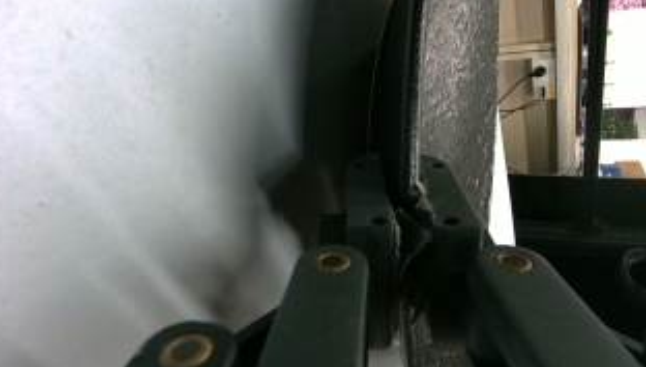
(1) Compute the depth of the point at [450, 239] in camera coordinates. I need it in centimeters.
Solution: Looks like 7.8 cm.
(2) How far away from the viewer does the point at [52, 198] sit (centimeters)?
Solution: The point at [52, 198] sits about 6.4 cm away.
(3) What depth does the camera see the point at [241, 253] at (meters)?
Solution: About 0.101 m from the camera.
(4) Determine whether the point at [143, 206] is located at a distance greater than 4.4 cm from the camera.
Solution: Yes.
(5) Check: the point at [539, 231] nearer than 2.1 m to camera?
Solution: Yes.
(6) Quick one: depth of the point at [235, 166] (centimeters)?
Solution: Its depth is about 9.6 cm.
